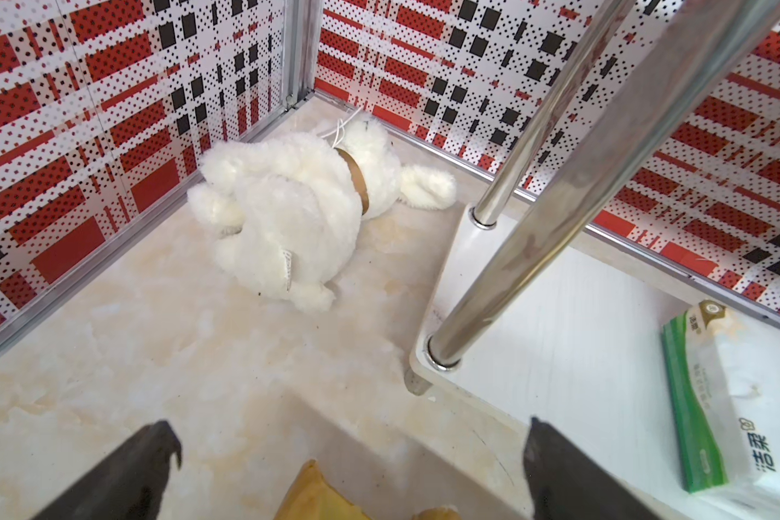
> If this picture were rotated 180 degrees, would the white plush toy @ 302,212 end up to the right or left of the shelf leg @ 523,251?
right
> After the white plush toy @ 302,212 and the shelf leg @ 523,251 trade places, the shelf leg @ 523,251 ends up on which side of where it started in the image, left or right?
left
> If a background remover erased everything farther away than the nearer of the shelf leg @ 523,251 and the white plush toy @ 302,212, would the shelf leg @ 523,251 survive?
yes
